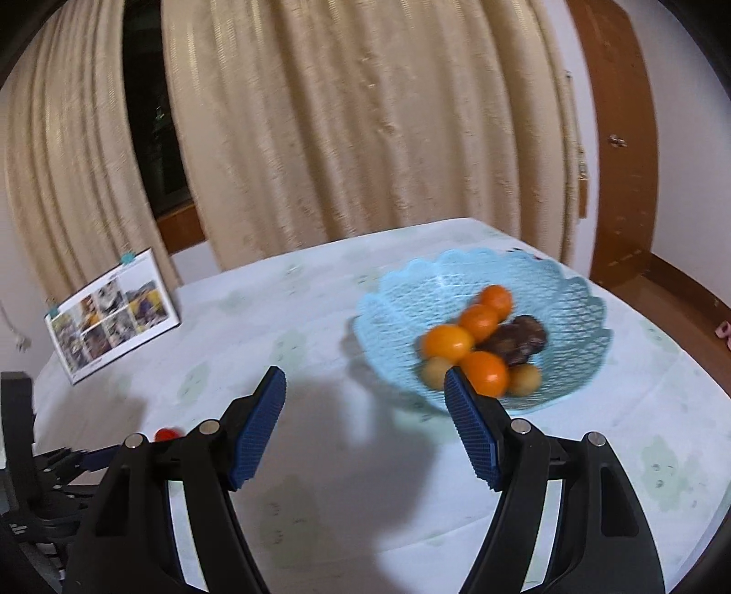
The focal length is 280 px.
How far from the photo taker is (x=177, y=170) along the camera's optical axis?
719 mm

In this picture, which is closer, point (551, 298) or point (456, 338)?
point (456, 338)

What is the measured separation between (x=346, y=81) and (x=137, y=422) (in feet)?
2.677

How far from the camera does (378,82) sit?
51.3cm

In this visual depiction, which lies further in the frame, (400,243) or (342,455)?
(400,243)

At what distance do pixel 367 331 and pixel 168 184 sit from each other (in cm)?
93.6

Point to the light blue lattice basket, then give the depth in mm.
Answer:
[571,311], 208 mm

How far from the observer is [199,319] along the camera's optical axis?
40.5cm

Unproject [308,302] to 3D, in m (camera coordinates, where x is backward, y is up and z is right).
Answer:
(-0.380, -0.004, -0.074)

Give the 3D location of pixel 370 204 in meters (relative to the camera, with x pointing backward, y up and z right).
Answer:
(-0.753, 0.265, 0.024)

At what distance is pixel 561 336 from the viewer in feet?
0.675

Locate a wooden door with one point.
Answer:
(617, 137)

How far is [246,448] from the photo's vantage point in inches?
2.81

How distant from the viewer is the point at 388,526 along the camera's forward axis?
0.422ft

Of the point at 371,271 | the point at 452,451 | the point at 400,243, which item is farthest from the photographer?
the point at 400,243

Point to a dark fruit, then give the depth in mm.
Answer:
(518, 340), 195 mm

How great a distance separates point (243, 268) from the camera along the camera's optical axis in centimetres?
48.5

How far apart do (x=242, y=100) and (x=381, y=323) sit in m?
0.606

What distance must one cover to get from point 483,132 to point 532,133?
175mm

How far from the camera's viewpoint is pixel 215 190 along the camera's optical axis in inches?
23.68
